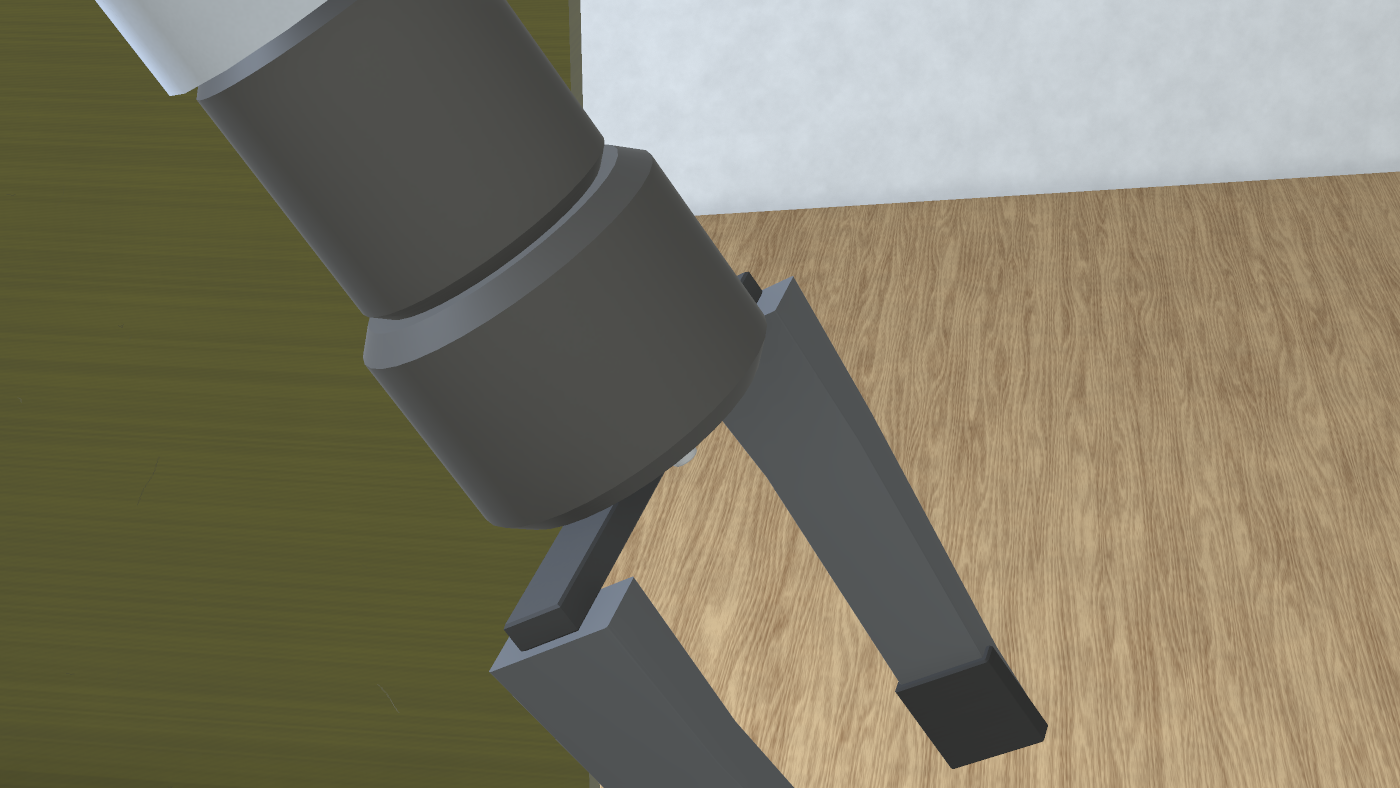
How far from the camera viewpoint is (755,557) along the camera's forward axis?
8.534ft

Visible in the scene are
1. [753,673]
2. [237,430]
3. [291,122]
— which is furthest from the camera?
[753,673]

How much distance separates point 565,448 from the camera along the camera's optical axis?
387 mm

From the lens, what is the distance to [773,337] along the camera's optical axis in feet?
1.486

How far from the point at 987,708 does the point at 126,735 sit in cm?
47.9

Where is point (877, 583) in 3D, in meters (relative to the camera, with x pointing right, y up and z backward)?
(0.037, -0.039, -0.474)

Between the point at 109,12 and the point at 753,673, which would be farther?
the point at 753,673

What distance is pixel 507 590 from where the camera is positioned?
2.681 ft

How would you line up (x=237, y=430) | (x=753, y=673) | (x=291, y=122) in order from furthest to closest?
(x=753, y=673)
(x=237, y=430)
(x=291, y=122)

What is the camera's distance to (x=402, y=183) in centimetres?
37.5

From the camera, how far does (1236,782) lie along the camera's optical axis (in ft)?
7.057

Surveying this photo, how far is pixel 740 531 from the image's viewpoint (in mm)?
2665

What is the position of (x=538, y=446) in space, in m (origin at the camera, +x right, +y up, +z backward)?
(-0.027, -0.009, -0.388)

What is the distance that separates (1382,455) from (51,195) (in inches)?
92.34

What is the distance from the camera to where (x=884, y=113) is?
3794mm

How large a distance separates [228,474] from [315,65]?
1.535 feet

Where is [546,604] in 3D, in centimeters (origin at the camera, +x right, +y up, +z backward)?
(-2.5, -3.5, -37.7)

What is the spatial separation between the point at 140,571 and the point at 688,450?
488 mm

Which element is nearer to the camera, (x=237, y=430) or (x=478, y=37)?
(x=478, y=37)

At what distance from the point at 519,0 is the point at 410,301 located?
36.7 centimetres

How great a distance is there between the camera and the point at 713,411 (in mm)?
392

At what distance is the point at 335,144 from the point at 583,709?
0.103 m
